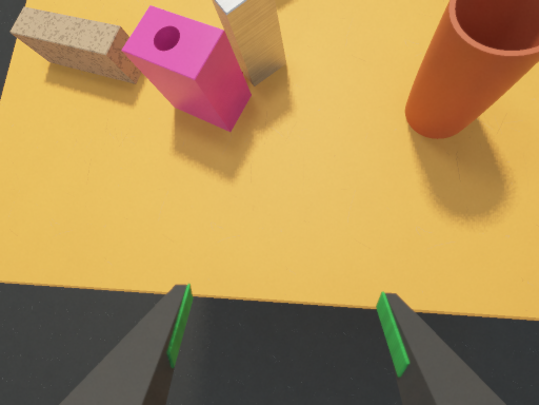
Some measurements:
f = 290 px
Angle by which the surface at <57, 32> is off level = 0°
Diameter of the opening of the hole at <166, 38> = 0.020 meters
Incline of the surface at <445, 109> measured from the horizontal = 88°
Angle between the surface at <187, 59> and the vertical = 90°
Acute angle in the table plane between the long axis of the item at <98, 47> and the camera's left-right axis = 20°
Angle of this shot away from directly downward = 16°
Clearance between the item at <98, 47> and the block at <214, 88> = 0.053 meters
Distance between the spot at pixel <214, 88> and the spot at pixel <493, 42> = 0.189 meters
